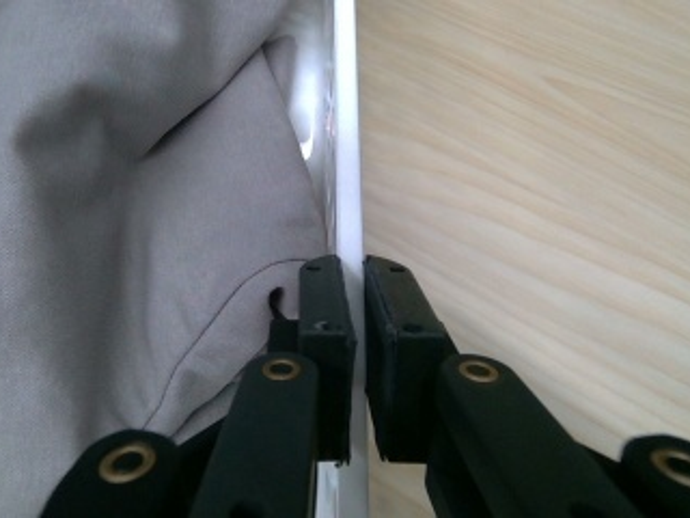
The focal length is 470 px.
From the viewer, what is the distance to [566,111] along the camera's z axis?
0.211 m

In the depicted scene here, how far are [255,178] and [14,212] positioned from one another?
0.284 feet

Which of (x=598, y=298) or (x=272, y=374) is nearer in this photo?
(x=272, y=374)

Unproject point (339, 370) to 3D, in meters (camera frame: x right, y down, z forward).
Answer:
(-0.001, 0.018, 0.075)

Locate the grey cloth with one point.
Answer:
(65, 268)

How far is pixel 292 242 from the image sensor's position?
7.22 inches

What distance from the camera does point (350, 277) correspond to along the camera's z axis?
10.2 centimetres

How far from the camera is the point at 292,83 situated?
0.700 feet

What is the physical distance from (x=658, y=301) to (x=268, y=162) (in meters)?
0.157

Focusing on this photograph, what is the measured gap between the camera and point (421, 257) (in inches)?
7.32

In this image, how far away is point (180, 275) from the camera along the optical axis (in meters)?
0.181

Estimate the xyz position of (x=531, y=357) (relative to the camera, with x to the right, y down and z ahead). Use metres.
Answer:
(0.066, 0.035, 0.174)

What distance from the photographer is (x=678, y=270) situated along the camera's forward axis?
187 mm

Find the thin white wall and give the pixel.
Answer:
[343,162]

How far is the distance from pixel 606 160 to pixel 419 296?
157 millimetres

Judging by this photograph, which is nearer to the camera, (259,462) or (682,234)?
(259,462)

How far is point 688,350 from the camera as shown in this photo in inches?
6.96

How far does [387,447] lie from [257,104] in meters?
0.161

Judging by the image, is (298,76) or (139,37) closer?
(139,37)
